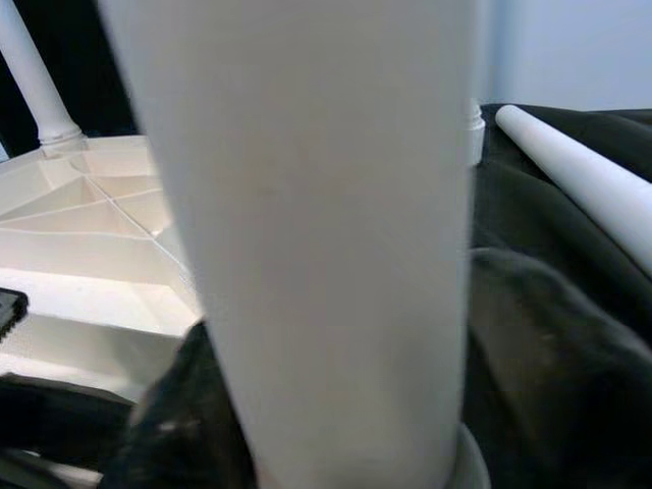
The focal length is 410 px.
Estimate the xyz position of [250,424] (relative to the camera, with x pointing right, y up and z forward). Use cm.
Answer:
(-1.1, -2.7, 5.9)

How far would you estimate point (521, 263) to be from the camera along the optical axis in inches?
2.77

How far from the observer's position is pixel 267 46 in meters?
0.053

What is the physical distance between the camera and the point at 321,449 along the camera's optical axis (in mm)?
60

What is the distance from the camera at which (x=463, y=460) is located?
6.6cm

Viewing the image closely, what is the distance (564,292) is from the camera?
0.211ft

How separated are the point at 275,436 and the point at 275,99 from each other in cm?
4.7

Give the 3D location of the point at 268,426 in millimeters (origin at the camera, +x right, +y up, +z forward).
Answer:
(-8, -27, 59)

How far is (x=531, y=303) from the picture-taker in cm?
6.3

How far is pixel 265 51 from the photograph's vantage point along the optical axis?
53mm

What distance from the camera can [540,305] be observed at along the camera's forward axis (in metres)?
0.063

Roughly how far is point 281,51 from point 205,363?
0.044 meters

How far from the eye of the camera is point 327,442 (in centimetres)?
6.0

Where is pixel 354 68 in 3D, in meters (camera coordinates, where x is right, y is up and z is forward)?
(0.003, 0.023, 0.055)
